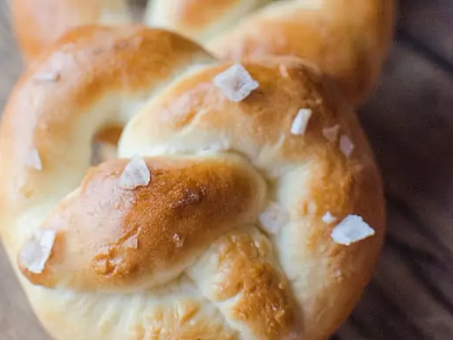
Question: Which has the larger depth value, the pretzel loop @ (182, 211) or the spot at (414, 170)? Answer in a sentence.
Answer: Comparing the pretzel loop @ (182, 211) with the spot at (414, 170), the object at greater depth is the spot at (414, 170).

Question: Using depth, how far is the pretzel loop @ (182, 211) from the spot at (100, 219)? Answer in a sentence.
Answer: As the crow flies, the pretzel loop @ (182, 211) to the spot at (100, 219) is 1.8 centimeters.

Question: Estimate how far the coarse salt flake @ (235, 83) lies from the spot at (219, 126) in the physical scene. Answer in a sentence.
Answer: The coarse salt flake @ (235, 83) lies at a distance from the spot at (219, 126) of about 1.1 centimeters.

Question: Would the spot at (219, 126) be more than 38 centimeters from the camera in this shot? Answer yes or no.
Answer: no

Question: What's the camera depth reading for the coarse salt flake @ (235, 83)? Answer in a sentence.
Answer: Along the camera's viewing axis, the coarse salt flake @ (235, 83) is 24.5 centimeters out.

